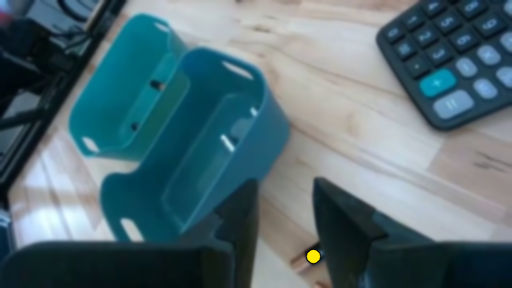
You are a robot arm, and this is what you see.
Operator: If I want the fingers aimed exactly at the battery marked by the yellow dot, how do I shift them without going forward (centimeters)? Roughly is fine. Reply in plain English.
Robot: The offset is 3 centimetres to the right and 10 centimetres down.
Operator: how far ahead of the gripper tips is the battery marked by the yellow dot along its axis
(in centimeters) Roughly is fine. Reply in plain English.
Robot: The battery marked by the yellow dot: 7 centimetres.
